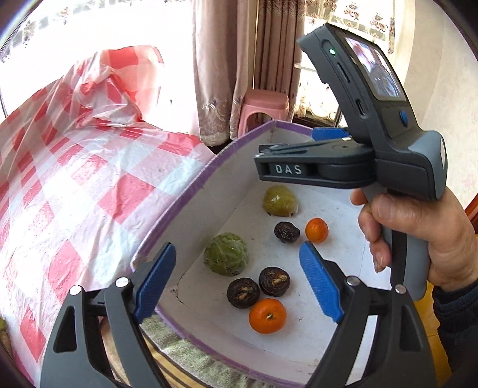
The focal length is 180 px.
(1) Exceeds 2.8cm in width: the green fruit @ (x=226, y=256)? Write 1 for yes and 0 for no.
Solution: 1
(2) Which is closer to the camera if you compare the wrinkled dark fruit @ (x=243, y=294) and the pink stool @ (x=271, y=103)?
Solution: the wrinkled dark fruit
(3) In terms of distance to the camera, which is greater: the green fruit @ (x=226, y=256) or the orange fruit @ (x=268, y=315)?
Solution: the green fruit
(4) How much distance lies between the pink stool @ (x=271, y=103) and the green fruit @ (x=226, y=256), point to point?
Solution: around 98.6cm
